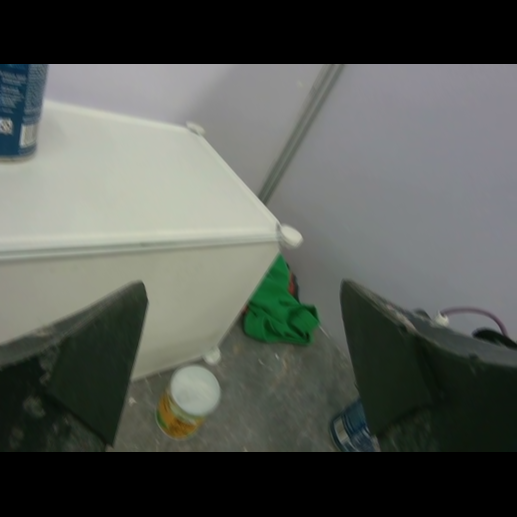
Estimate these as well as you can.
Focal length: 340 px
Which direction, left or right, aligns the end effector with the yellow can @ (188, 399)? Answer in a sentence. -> The yellow can @ (188, 399) lies to the gripper's left.
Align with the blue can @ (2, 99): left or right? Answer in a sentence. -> To center on the blue can @ (2, 99), the arm must translate left.
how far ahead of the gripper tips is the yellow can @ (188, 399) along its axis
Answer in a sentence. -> Depth-wise, along the approach, the yellow can @ (188, 399) lies in front of the fingers by 2.1 inches.
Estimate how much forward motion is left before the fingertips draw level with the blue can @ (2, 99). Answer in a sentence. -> Only counting the approach direction, the blue can @ (2, 99) is forward of the fingertip plane by 8.4 inches.
